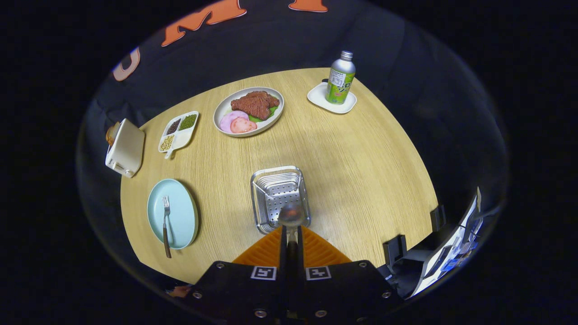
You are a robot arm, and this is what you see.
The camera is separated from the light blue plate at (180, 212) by twenty-seven centimetres.
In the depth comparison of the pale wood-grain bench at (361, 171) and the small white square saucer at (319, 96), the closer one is the pale wood-grain bench.
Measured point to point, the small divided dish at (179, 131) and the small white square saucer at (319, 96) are forty-seven centimetres apart.
